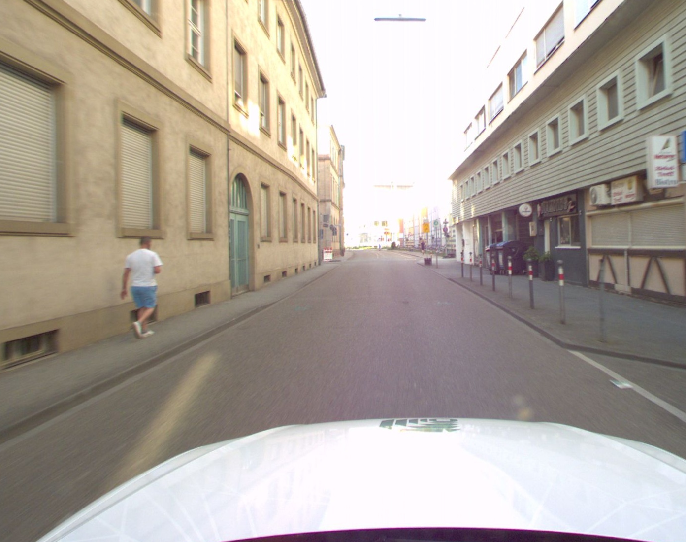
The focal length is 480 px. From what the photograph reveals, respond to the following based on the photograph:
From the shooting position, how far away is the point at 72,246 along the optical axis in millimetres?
7797

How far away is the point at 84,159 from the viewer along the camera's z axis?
8.04 meters

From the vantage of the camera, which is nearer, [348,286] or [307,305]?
[307,305]

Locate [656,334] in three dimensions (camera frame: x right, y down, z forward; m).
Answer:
(4.97, 1.00, 6.98)

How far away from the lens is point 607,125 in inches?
426

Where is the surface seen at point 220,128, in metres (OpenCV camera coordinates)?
(-3.30, -3.96, 13.78)

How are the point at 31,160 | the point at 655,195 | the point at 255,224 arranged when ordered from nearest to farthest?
1. the point at 31,160
2. the point at 655,195
3. the point at 255,224

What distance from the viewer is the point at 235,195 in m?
16.1

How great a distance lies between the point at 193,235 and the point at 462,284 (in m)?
9.20

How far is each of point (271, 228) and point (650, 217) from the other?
548 inches

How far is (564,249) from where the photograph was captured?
1486cm

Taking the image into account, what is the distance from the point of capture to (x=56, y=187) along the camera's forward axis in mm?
7705

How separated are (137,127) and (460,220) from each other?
85.4 ft

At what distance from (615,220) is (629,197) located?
4.34 ft

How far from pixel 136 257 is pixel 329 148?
41.9m

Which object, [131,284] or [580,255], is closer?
[131,284]

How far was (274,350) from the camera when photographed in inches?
296

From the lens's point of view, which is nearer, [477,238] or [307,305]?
[307,305]

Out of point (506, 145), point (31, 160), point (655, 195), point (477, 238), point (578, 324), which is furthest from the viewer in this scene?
point (477, 238)

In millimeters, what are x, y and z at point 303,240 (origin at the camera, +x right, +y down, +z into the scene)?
(-1990, -1704, 27115)

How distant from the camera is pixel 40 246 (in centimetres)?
718

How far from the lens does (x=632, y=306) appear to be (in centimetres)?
969

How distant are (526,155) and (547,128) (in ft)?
8.46
